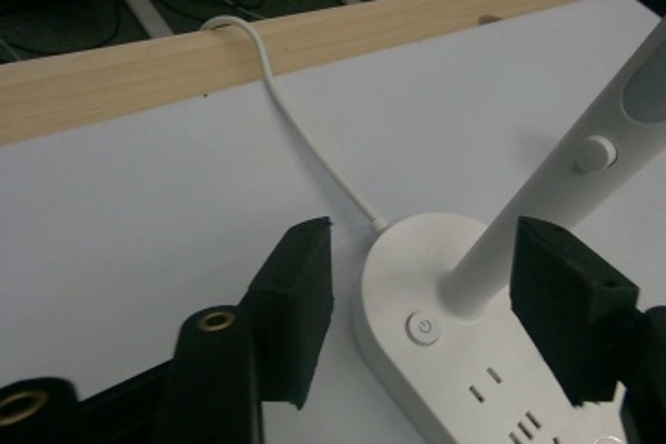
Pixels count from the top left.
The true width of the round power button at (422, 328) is 1.5 cm.
